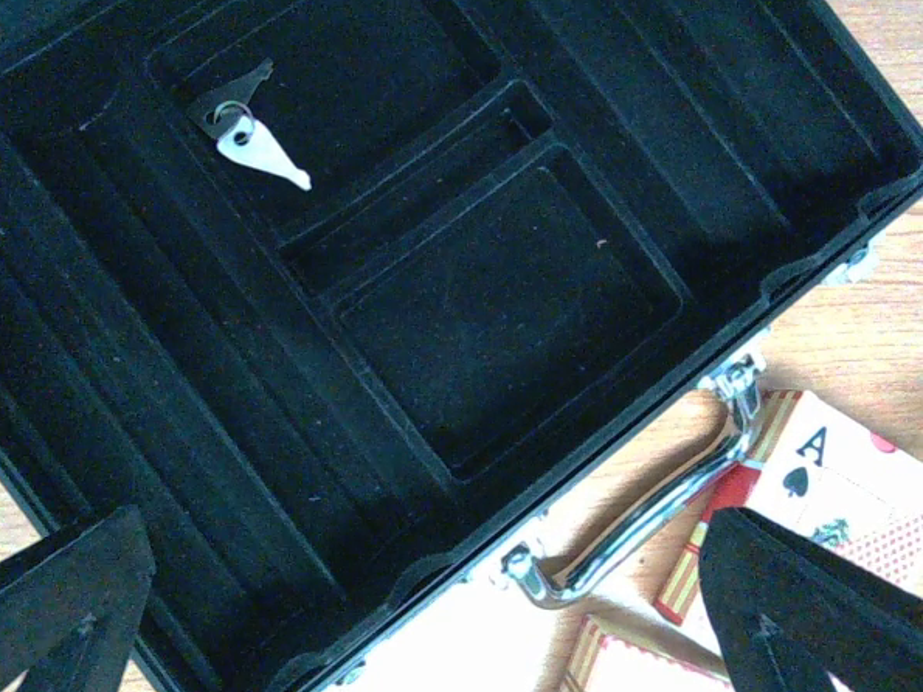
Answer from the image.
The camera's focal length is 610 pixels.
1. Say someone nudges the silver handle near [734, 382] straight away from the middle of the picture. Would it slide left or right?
Right.
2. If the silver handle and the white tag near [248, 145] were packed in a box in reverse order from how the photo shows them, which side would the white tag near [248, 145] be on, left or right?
Right.
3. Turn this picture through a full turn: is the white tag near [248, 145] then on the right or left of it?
Left.
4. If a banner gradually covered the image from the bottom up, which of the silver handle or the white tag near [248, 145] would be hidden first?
The silver handle.
